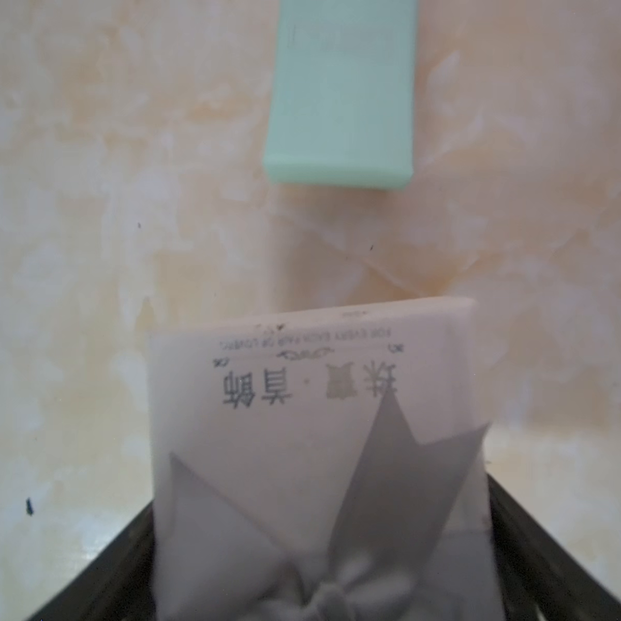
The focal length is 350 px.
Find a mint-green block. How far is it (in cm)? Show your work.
Position in the image: (345, 63)
Edge pixels: (272, 91), (412, 94)
Size in pixels = √((412 - 272)² + (94 - 91)²) = 140 px
Real size ≈ 4.7 cm
Distance = focal length · real size / size in pixels = 350 · 4.7 / 140 = 11.8 cm
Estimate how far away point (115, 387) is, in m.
0.142
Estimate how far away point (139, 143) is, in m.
0.146
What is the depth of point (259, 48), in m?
0.148
